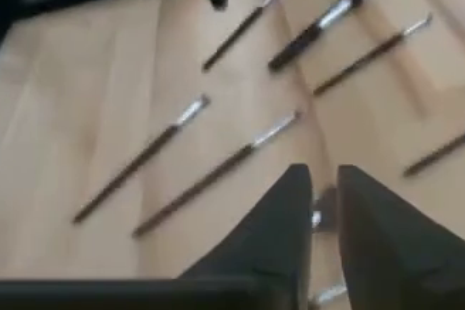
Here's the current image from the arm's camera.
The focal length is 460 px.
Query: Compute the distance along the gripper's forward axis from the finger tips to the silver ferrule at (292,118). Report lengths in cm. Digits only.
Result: 23.8
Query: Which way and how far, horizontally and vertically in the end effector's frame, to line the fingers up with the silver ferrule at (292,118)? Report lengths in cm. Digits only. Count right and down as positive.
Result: -0.2, 8.1
